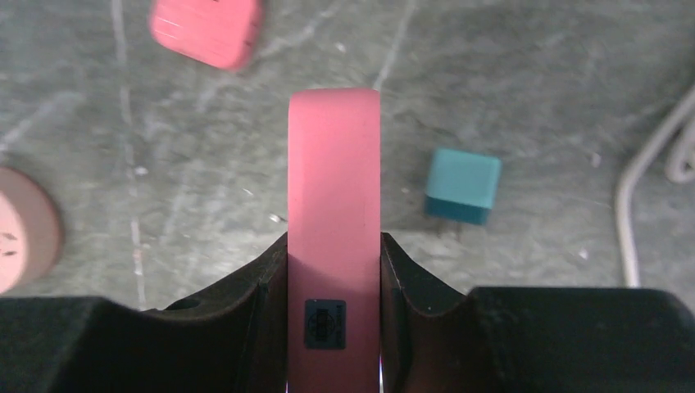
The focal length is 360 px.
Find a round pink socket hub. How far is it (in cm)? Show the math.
Pixel: (29, 224)
Edge pixels: (30, 180), (30, 280)
Span in pixels = 280 - 180 = 100 px
Real span ~ 7.9 cm
Depth = focal length * real span / span in pixels = 360 * 7.9 / 100 = 28.4 cm
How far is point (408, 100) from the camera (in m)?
0.24
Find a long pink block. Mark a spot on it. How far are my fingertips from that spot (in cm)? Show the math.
Where the fingertips would meet: pixel (340, 239), depth ~ 14.9 cm
Long pink block: pixel (333, 176), depth ~ 11.6 cm
Ahead = object depth - fingertip depth = 11.6 - 14.9 = -3.3 cm
Right of the fingertips ~ -0.1 cm
Down from the fingertips ~ -2.5 cm
Straight-line distance = sqrt(ahead**2 + right**2 + down**2) = sqrt((-3.3)**2 + (-0.1)**2 + (-2.5)**2) = 4.1 cm
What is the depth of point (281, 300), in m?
0.11
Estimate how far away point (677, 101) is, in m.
0.23
